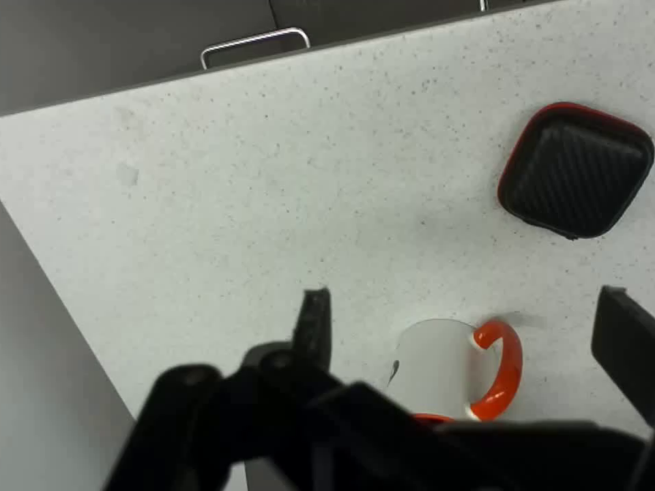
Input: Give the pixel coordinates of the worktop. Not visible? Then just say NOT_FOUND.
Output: <232, 225>
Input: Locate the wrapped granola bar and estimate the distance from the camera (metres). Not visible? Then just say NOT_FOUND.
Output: NOT_FOUND
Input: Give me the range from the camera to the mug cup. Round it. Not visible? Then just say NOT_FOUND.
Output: Roughly 0.35 m.
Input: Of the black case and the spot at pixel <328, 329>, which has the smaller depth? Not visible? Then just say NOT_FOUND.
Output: The spot at pixel <328, 329>.
